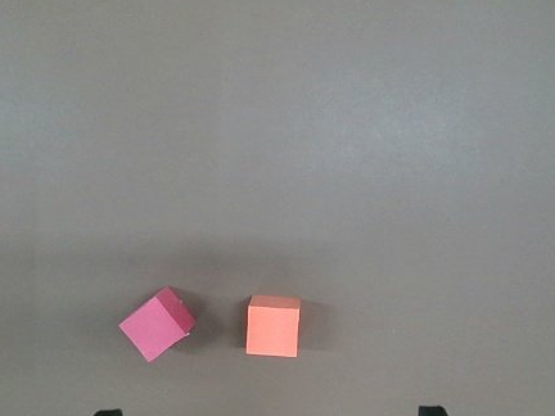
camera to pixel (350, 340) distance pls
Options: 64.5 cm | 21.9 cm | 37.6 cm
64.5 cm
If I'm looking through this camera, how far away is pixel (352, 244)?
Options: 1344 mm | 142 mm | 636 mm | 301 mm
636 mm
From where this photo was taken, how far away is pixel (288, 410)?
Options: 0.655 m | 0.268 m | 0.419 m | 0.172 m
0.655 m
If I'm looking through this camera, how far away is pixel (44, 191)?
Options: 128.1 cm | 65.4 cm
65.4 cm
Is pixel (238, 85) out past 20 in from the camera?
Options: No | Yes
Yes
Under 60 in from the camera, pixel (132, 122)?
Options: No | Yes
Yes
